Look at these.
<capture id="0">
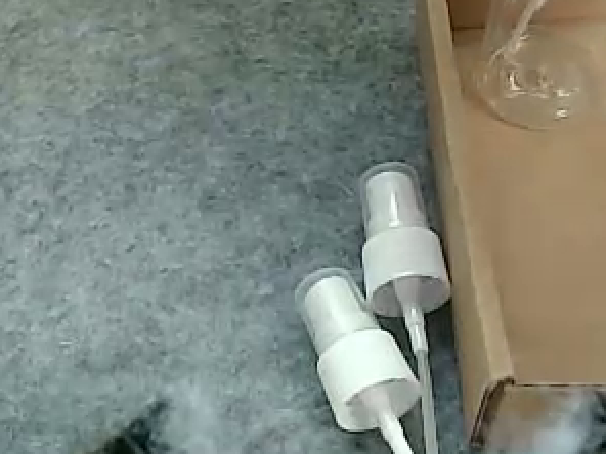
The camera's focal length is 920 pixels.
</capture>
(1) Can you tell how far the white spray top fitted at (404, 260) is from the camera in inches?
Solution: The depth at the white spray top fitted at (404, 260) is 9.8 in.
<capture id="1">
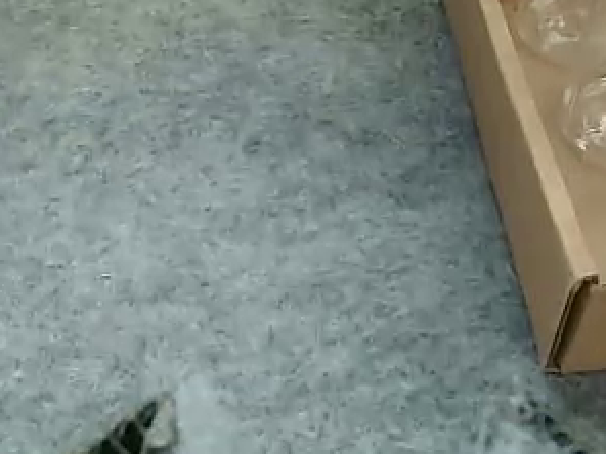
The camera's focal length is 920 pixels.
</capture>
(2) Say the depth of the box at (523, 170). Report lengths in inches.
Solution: The depth of the box at (523, 170) is 9.2 in.
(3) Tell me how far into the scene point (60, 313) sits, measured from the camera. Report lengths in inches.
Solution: Point (60, 313) lies at roughly 9.9 in from the camera.
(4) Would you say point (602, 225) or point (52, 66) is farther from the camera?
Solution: Out of point (602, 225) and point (52, 66), the one further from the camera is point (52, 66).
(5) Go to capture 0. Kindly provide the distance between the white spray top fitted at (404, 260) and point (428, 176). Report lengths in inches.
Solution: The distance from the white spray top fitted at (404, 260) to point (428, 176) is 1.9 in.
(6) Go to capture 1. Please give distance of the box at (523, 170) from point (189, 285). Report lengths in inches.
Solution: Straight-line distance, the box at (523, 170) to point (189, 285): 3.7 in.
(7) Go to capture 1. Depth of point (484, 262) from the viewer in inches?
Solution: Point (484, 262) appears at a camera distance of 10.1 in.
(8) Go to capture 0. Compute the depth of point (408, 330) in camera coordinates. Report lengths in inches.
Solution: The z-distance from the camera to point (408, 330) is 9.9 in.
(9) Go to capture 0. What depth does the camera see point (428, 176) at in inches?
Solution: The range from the camera to point (428, 176) is 11.3 in.
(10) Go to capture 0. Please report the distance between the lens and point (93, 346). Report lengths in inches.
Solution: The camera is separated from point (93, 346) by 10.1 in.
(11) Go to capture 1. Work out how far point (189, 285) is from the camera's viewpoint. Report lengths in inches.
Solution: From where the picture was taken, point (189, 285) is about 10.1 in away.
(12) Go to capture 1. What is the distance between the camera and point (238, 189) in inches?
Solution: Point (238, 189) lies at roughly 10.9 in from the camera.
